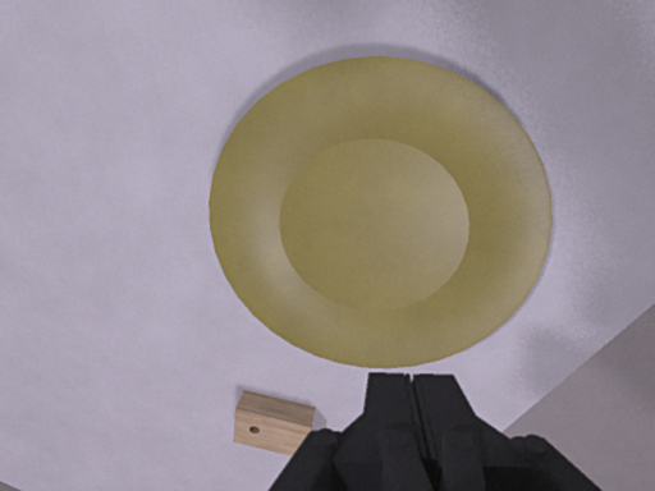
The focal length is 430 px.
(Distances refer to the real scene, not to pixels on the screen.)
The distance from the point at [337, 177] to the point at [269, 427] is 25.5 centimetres.
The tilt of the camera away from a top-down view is 28°.
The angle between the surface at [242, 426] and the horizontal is 0°.
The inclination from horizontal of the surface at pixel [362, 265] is 0°.
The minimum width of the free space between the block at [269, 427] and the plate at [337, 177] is 7.7 centimetres.
